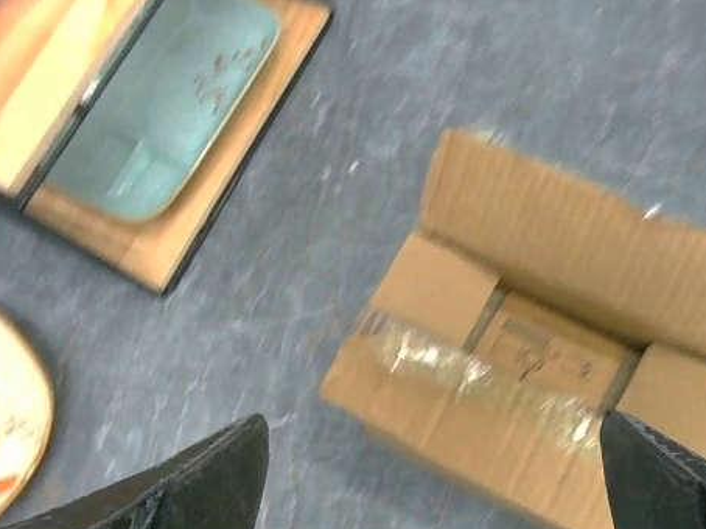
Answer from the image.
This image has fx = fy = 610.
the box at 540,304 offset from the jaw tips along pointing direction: 16.3 centimeters.
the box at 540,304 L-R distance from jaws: Right: 6.0 centimeters.
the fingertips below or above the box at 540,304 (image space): Below.
